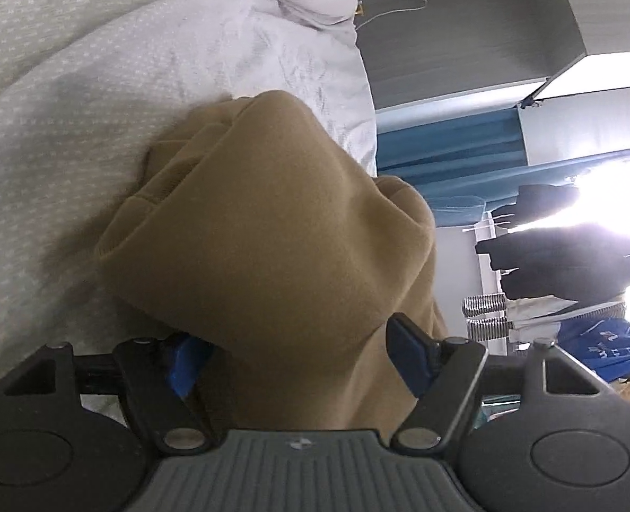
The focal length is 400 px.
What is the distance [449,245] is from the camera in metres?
2.497

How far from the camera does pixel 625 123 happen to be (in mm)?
1838

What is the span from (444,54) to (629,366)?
1.622 meters

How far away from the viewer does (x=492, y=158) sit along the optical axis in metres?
2.218

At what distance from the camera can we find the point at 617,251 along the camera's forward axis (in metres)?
1.333

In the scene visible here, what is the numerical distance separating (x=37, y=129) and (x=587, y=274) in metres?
1.734

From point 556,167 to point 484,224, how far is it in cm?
57.2

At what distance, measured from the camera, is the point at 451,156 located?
90.74 inches

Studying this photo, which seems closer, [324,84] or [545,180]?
[324,84]

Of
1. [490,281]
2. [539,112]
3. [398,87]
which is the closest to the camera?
[398,87]

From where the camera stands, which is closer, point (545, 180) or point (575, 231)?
point (575, 231)

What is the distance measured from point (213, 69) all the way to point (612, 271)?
1712 millimetres

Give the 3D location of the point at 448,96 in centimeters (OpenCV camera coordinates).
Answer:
(54.5, -63.7, 145.6)

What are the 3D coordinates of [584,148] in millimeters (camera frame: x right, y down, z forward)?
(1673, -630, 1980)

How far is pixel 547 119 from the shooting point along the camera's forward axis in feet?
6.633

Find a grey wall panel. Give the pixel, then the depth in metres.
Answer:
(452, 17), 1.346 metres

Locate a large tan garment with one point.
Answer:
[282, 235]

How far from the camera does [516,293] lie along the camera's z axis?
63.95 inches

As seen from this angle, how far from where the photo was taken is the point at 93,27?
0.152 m
